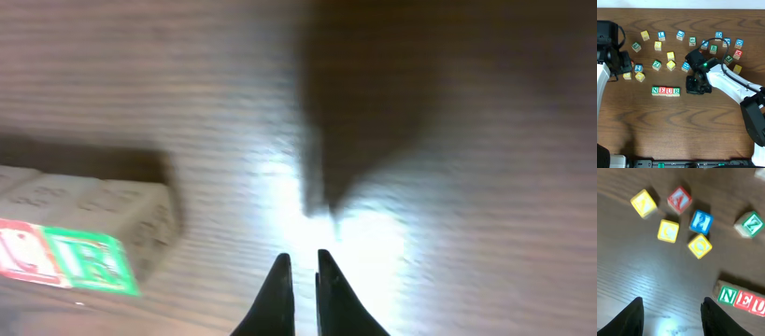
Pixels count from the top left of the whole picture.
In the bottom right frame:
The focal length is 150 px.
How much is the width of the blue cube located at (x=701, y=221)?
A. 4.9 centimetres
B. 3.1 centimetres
B. 3.1 centimetres
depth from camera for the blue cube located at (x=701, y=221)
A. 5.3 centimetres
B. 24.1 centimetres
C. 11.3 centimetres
B. 24.1 centimetres
